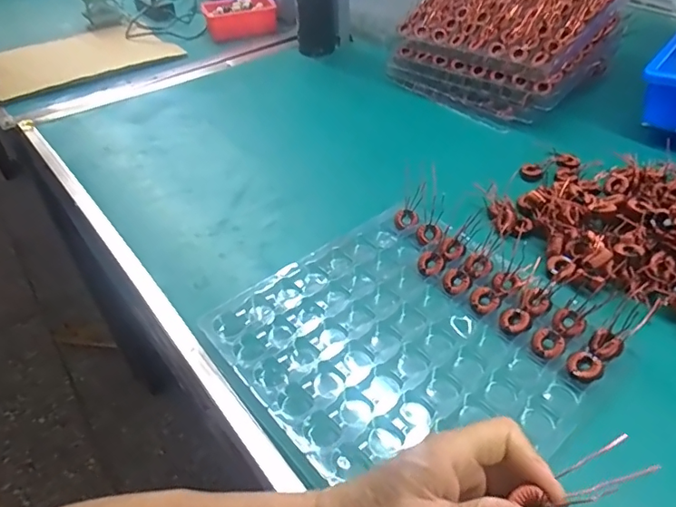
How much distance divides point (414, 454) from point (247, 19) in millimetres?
1017

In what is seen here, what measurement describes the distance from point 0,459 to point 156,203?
35.04 inches

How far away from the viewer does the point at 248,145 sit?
2.492ft

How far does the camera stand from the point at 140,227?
1.920 ft

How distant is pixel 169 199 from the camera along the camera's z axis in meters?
0.65

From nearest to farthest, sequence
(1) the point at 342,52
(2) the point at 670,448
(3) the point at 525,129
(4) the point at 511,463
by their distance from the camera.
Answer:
(4) the point at 511,463
(2) the point at 670,448
(3) the point at 525,129
(1) the point at 342,52

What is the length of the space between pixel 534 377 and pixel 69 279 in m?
1.45

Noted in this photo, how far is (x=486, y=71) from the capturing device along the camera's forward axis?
0.76 metres

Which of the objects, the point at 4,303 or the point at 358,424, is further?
the point at 4,303

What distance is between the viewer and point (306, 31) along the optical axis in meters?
0.97

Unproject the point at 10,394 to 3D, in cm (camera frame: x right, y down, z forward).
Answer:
(-78.8, 34.0, 121.7)

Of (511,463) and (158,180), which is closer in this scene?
(511,463)

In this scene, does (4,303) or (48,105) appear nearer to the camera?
(48,105)

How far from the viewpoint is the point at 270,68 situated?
0.96 metres

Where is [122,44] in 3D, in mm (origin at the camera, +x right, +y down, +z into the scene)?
(-455, -442, 1050)

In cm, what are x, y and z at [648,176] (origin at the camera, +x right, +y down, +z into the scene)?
(36.8, -9.2, 60.2)

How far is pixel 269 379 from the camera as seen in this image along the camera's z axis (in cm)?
43.8

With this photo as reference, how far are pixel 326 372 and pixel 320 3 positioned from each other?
0.76m

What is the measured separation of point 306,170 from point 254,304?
288 millimetres

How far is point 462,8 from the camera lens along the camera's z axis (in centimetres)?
81.6

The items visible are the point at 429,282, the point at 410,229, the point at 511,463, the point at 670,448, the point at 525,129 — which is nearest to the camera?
the point at 511,463

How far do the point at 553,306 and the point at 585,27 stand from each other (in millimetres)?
492

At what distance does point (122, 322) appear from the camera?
1.30 metres
